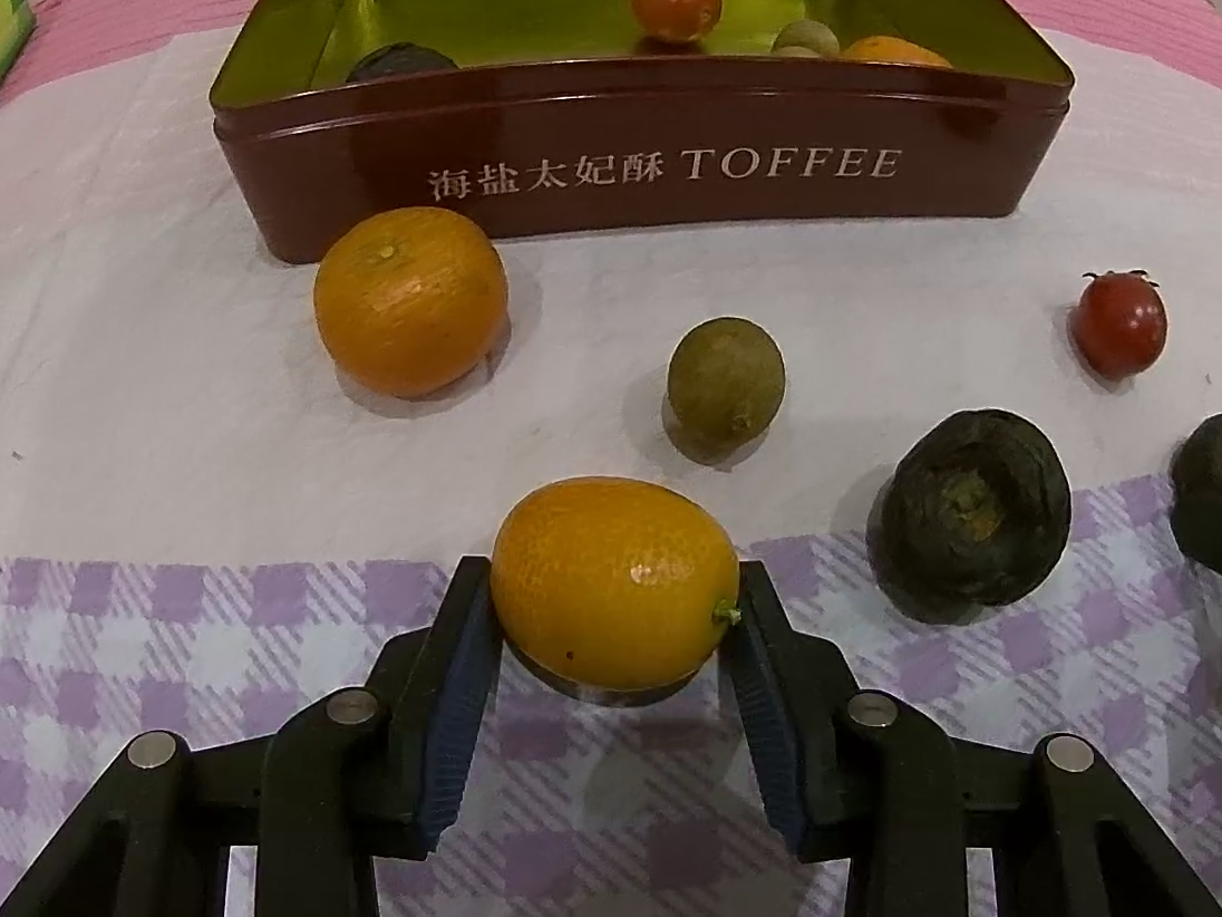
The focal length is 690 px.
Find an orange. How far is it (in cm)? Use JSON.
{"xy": [410, 295], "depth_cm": 12.5}
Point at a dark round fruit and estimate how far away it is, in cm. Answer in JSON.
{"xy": [973, 527], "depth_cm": 11.1}
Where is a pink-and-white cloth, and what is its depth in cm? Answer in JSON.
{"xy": [50, 481], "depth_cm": 12.9}
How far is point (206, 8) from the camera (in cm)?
25.5
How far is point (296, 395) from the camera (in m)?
0.14
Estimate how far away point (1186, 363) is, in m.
0.15
